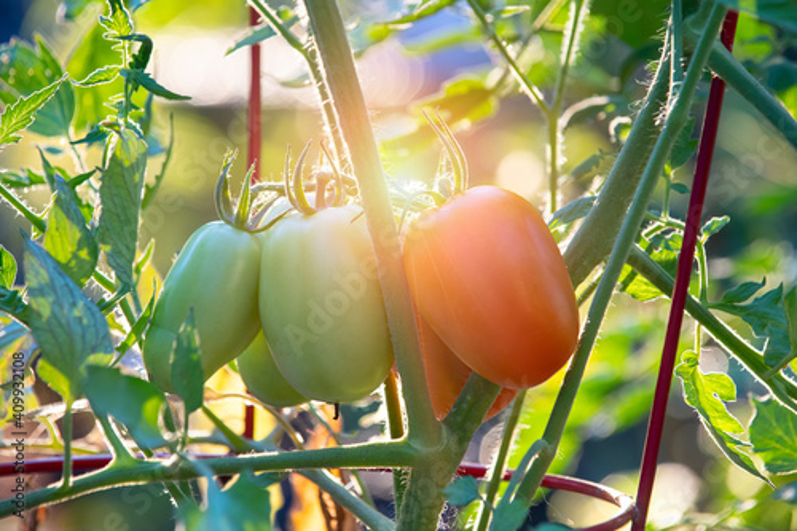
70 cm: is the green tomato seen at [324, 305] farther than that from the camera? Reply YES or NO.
NO

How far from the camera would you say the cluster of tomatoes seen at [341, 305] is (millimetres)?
roughly 466 mm

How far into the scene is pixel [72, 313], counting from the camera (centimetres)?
roughly 40.0 cm

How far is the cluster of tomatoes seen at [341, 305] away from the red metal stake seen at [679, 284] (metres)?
roughly 0.126 m

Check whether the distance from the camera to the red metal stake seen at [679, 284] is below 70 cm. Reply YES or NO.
YES

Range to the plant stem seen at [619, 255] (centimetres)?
roughly 47.0 cm

